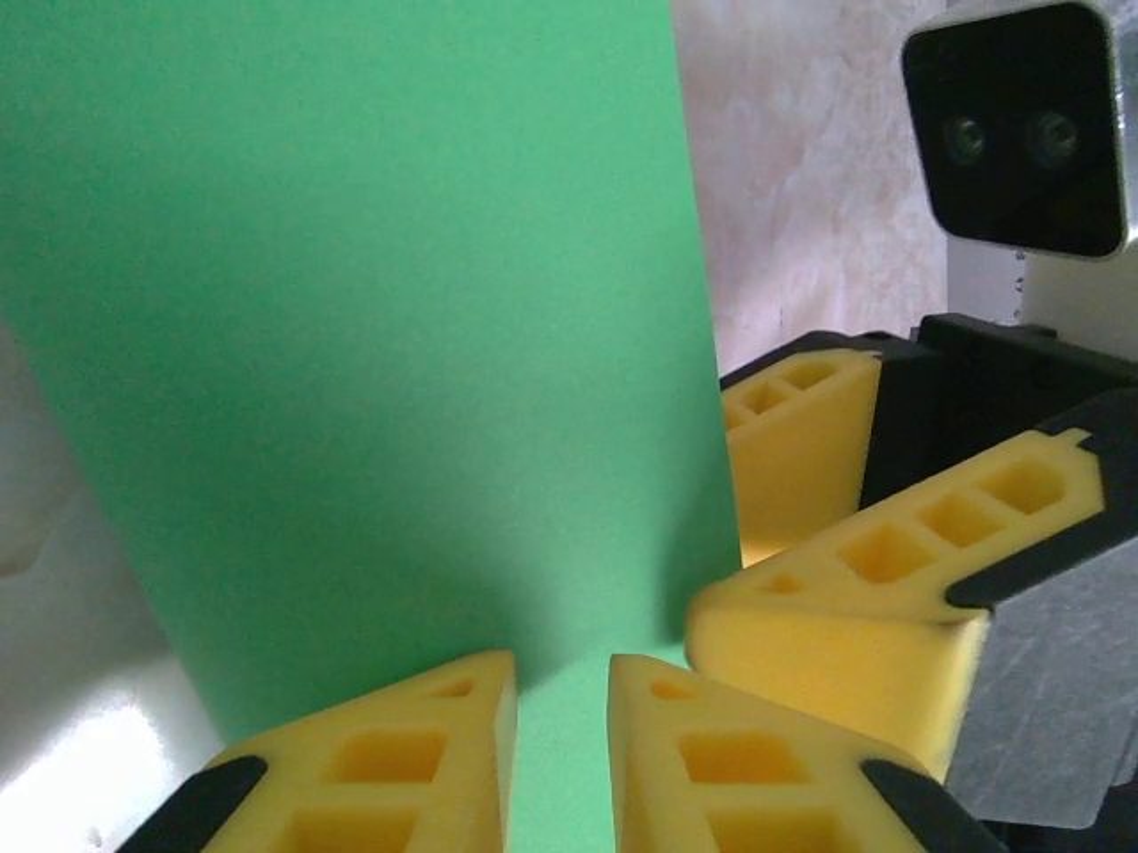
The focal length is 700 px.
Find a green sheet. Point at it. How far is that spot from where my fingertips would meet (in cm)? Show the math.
Where the fingertips would meet: pixel (563, 687), depth ≈ 9.4 cm
Green sheet: pixel (352, 288), depth ≈ 7.3 cm
Ahead = object depth − fingertip depth = 7.3 − 9.4 = -2.1 cm
Right of the fingertips ≈ -2.2 cm
Down from the fingertips ≈ -4.9 cm
Distance = √(ahead² + right² + down²) = √((-2.1)² + (-2.2)² + (-4.9)²) = 5.8 cm
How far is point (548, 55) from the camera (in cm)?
7.5
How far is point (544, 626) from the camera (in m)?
0.095
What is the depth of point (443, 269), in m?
0.077
